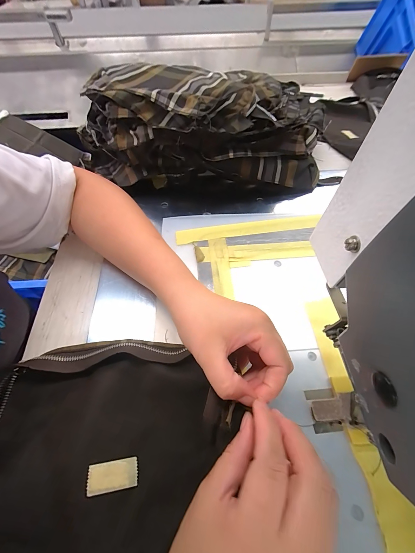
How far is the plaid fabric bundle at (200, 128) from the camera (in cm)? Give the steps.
Edge pixels: (77, 130), (316, 144)
Physical span: about 36.5 cm
Apparent span = sqrt((316 - 77)^2 + (144 - 130)^2) = 239 px
Focal length: about 230 px
Depth = focal length * physical span / apparent span = 230 * 36.5 / 239 = 35.1 cm
